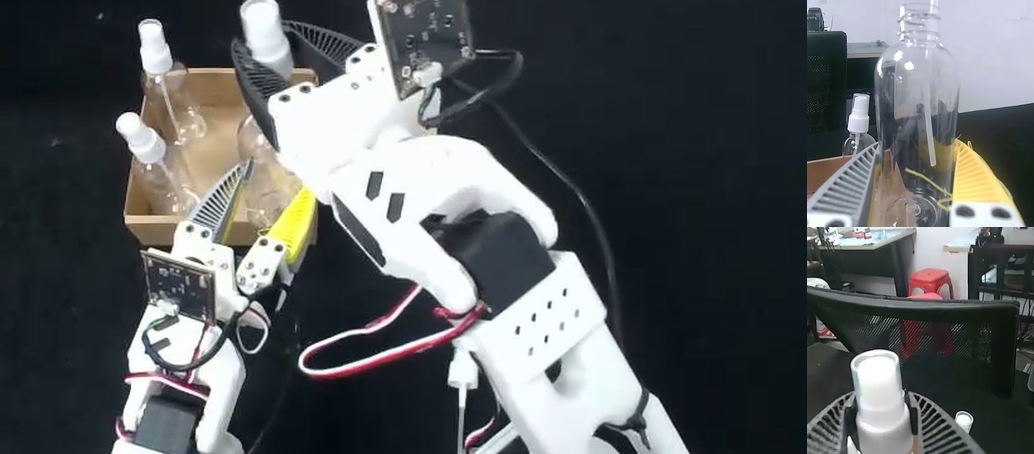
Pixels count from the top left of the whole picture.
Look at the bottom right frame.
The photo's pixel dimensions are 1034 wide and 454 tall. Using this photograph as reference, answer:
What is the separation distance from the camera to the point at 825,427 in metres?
0.10

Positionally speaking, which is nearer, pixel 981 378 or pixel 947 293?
pixel 981 378

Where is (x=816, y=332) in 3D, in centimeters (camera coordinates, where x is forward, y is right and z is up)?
(183.8, -71.0, 5.5)

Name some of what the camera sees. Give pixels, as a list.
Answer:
- black mesh chair [909, 328]

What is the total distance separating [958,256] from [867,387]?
1893 millimetres

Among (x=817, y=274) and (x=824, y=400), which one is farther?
(x=817, y=274)

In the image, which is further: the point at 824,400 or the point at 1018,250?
the point at 1018,250

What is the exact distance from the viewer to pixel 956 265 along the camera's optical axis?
1.93 m

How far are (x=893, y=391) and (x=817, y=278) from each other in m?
1.90

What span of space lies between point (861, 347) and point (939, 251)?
1507mm

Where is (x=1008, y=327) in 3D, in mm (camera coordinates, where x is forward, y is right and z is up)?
(404, 124, 19)

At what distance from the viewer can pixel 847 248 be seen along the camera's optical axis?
178.1 centimetres

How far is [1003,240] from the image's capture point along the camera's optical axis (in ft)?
3.41

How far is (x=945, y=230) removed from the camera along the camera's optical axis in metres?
1.87

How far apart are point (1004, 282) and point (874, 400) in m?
1.07

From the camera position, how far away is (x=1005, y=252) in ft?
3.34

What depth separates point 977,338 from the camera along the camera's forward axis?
1.438ft

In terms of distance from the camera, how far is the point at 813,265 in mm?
1810
